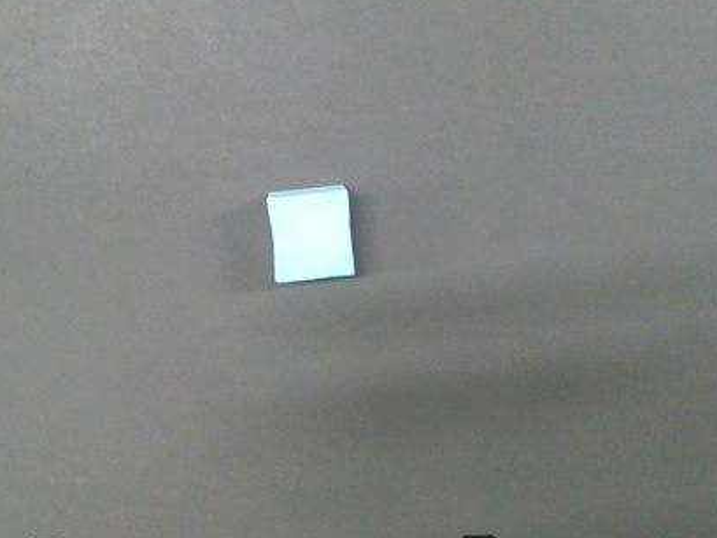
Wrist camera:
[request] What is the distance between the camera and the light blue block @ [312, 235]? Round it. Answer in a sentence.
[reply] The depth of the light blue block @ [312, 235] is 50 centimetres.
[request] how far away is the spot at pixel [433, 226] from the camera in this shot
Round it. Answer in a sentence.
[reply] The distance between the camera and the spot at pixel [433, 226] comes out to 56 centimetres.
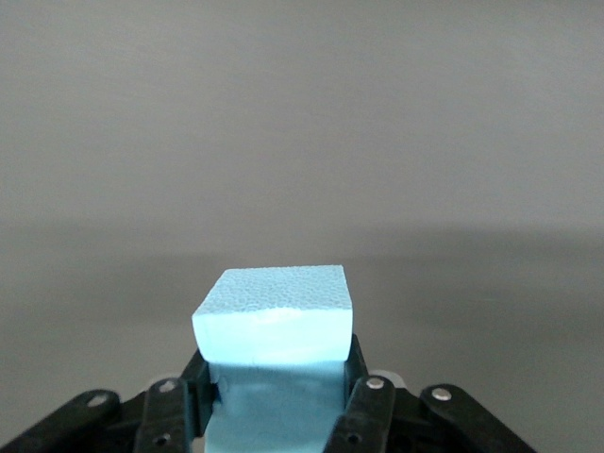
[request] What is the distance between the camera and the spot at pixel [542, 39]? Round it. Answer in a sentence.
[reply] The depth of the spot at pixel [542, 39] is 32 centimetres.
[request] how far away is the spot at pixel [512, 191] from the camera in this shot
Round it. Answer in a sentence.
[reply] The distance between the camera and the spot at pixel [512, 191] comes out to 36 centimetres.
